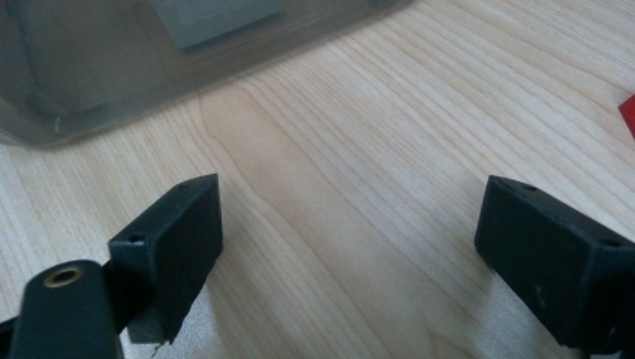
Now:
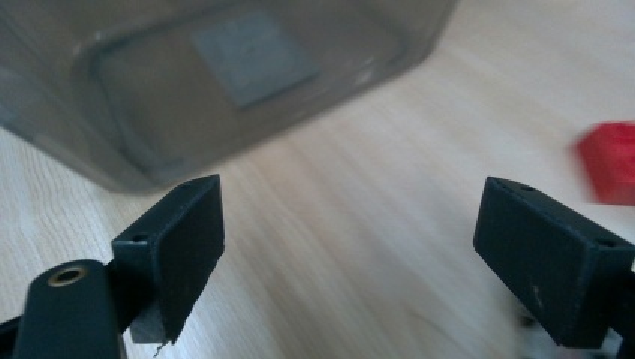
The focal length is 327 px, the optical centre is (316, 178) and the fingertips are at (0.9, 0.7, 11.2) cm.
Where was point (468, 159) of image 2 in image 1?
[492, 127]
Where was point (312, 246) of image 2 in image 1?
[294, 246]
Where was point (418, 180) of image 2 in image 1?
[430, 155]
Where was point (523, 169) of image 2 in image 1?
[565, 137]
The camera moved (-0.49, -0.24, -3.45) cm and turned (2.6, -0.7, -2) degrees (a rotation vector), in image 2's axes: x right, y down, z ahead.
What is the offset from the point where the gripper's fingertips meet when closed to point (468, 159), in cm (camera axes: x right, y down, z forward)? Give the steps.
In image 1: (492, 127)
Lens distortion: small
Without the rotation = (492, 127) rotated by (-2.6, 0.7, 2) degrees = (498, 148)
Shift in x = 498 − 468 = 30 px
Pixels from centre = 498 − 316 = 182 px
Depth = (focal length × move right − pixels from centre × move ahead) / shift = (327 × (-0.49) − 182 × (-3.45)) / 30 = (-160.23 − (-627.9)) / 30 = 467.67 / 30 = 15.6 cm
Right of the camera = (x − centre x) × depth / focal length = (468 − 316) × 15.6 / 327 = 7.3 cm
Down from the camera = (y − centre y) × depth / focal length = (159 − 178) × 15.6 / 327 = -0.9 cm
From the fingertips = (right, down, depth) − fingertips = (7.3, -0.9, 15.6) − (0.9, 0.7, 11.2) = (6.4, -1.6, 4.4) cm
If I closed now, would that point be between the fingertips? no
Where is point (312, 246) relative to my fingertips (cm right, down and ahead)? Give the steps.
In image 1: (294, 246)
Lens distortion: small
Without the rotation = (294, 246) rotated by (-2.6, 0.7, 2) degrees = (295, 261)
Shift in x = 295 − 312 = -17 px
Pixels from centre = 295 − 316 = -21 px
Depth = (focal length × move right − pixels from centre × move ahead) / shift = (327 × (-0.49) − (-21) × (-3.45)) / (-17) = (-160.23 − 72.45) / (-17) = -232.68 / (-17) = 13.7 cm
Right of the camera = (x − centre x) × depth / focal length = (312 − 316) × 13.7 / 327 = -0.2 cm
Down from the camera = (y − centre y) × depth / focal length = (246 − 178) × 13.7 / 327 = 2.8 cm
From the fingertips = (right, down, depth) − fingertips = (-0.2, 2.8, 13.7) − (0.9, 0.7, 11.2) = (-1.1, 2.1, 2.5) cm
If I closed now, would that point be between the fingertips? no
